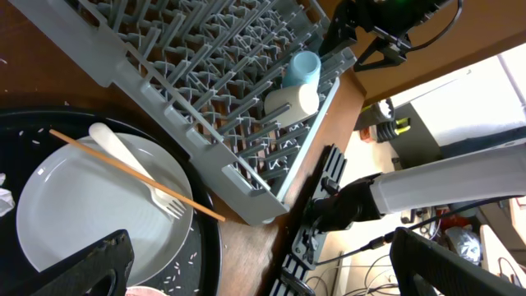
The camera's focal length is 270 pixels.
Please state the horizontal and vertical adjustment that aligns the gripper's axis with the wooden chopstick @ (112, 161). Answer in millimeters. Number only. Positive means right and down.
(-183, 84)
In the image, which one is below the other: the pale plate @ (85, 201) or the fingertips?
the fingertips
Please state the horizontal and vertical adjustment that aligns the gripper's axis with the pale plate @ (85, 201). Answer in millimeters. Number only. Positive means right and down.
(-212, 123)
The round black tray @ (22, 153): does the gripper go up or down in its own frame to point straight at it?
down
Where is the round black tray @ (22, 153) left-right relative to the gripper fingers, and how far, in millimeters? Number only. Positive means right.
-267
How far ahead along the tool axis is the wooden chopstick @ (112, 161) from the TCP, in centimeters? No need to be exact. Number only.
21
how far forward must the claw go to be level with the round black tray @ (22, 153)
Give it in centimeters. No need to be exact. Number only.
19
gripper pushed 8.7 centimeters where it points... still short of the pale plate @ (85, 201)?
yes
